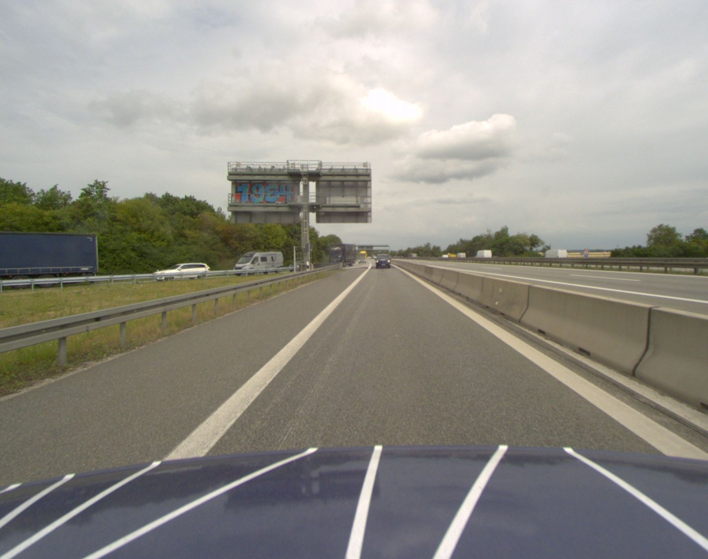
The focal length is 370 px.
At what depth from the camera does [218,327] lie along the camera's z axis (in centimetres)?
968

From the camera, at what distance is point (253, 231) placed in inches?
2088

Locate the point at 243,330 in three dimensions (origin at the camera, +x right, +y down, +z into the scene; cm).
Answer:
(-257, 120, 895)

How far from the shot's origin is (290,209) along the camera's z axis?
3720cm

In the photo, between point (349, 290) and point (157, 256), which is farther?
point (157, 256)

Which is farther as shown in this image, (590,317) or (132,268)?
(132,268)

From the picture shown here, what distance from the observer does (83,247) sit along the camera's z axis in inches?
1157

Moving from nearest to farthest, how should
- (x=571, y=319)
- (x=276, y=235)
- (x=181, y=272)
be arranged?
(x=571, y=319) < (x=181, y=272) < (x=276, y=235)

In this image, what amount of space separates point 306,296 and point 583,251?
76044 mm

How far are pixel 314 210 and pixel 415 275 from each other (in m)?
14.0

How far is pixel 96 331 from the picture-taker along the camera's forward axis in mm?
6719

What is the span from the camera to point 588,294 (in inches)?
528

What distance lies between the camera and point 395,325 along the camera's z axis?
28.7 feet

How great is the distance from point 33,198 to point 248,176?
34136mm

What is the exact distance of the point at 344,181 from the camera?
1451 inches

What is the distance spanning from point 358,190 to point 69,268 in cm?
2490

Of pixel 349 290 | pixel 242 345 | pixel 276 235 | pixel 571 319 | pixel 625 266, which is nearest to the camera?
pixel 571 319

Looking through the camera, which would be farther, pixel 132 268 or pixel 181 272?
pixel 132 268

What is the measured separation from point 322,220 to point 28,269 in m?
23.0

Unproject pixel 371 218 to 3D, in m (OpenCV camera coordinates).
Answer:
(1.83, -6.37, 38.29)

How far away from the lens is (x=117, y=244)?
3727cm

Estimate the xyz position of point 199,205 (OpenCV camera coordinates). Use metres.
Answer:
(-26.67, -12.93, 65.30)

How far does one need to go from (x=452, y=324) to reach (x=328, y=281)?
1605cm
